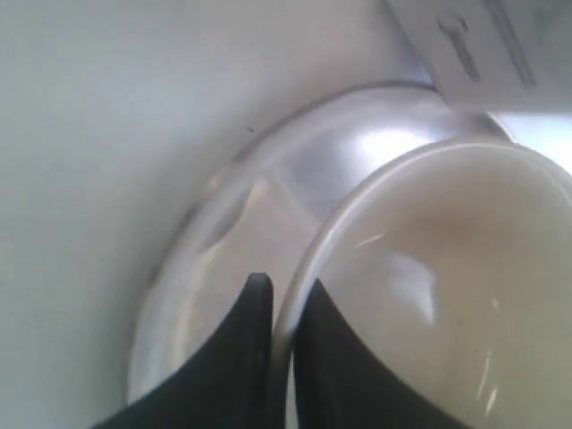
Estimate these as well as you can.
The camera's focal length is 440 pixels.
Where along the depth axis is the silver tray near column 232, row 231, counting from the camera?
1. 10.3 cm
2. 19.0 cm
2. 19.0 cm
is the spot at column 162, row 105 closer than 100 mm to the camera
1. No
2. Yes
1. No
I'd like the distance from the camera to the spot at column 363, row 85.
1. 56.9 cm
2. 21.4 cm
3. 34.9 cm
2. 21.4 cm
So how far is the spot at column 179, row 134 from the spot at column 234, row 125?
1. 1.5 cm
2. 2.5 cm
2. 2.5 cm
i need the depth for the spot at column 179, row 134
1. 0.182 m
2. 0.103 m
1. 0.182 m
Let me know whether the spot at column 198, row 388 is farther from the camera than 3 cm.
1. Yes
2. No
1. Yes
